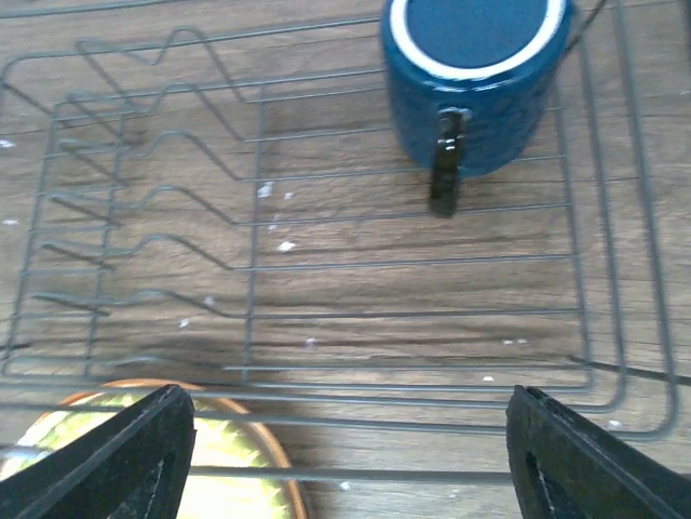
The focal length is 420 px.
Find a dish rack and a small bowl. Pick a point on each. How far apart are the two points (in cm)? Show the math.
Dish rack: at (235, 240), depth ≈ 29.1 cm
Small bowl: at (209, 496), depth ≈ 22.3 cm
Offset in the image plane ≈ 14.0 cm
Depth offset = 29.1 - 22.3 = 6.8 cm
Straight-line distance = √(offset in the image plane² + depth offset²) = √(14.0² + 6.8²) = 15.6 cm
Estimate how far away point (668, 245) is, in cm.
24.6
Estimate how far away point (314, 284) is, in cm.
27.6
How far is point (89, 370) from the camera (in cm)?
28.7
